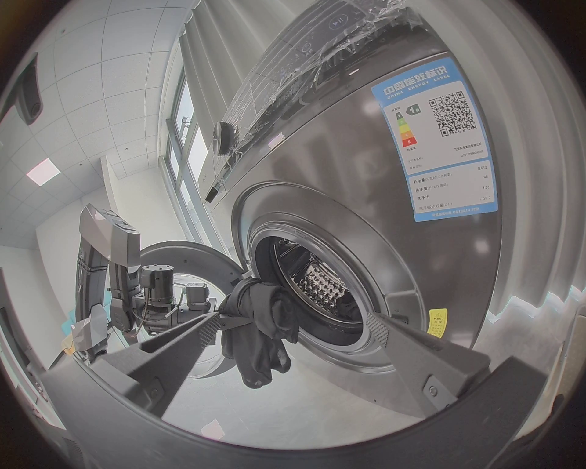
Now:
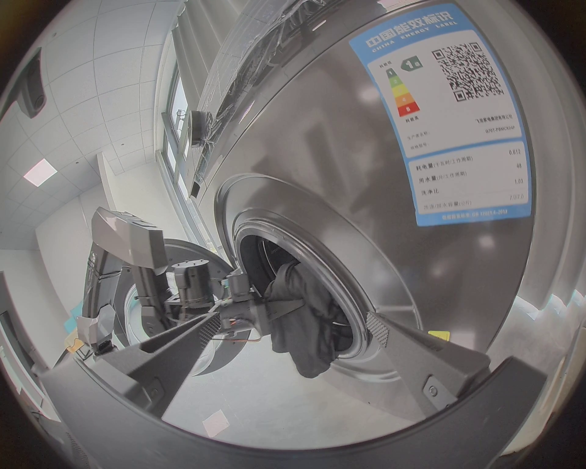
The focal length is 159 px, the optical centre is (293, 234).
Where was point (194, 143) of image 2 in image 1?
[221, 152]
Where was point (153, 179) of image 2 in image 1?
[156, 184]
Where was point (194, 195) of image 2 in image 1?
[208, 200]
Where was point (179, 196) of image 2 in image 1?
[181, 201]
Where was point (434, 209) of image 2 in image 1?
[426, 209]
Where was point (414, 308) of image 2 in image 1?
[416, 291]
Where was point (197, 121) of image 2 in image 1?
[225, 132]
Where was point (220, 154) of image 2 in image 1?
[247, 163]
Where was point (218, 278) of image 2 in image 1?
[231, 279]
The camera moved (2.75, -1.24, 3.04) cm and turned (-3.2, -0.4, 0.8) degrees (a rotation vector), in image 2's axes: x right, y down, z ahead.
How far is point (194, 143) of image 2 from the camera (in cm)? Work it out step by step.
Match in image 1: (221, 152)
Lens distortion: too large to triangulate
Estimated depth ≈ 19.2 cm
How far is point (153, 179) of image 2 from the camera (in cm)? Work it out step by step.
Match in image 1: (156, 184)
Lens distortion: too large to triangulate
Estimated depth ≈ 276.8 cm
